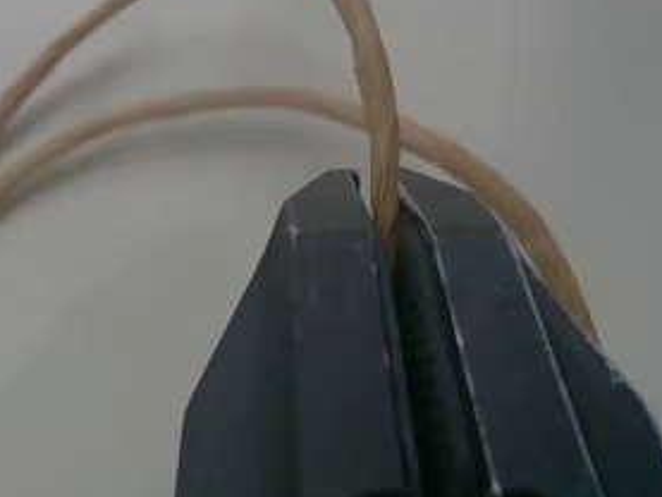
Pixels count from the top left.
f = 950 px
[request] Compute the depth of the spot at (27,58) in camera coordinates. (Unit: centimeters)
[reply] 12.2 cm
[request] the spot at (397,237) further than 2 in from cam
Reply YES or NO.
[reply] YES
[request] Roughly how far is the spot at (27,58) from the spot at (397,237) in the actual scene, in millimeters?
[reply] 66 mm
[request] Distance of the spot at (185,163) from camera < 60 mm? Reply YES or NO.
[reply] NO
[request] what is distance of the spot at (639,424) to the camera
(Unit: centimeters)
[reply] 6.4 cm
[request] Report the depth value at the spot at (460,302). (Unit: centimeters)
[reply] 7.0 cm
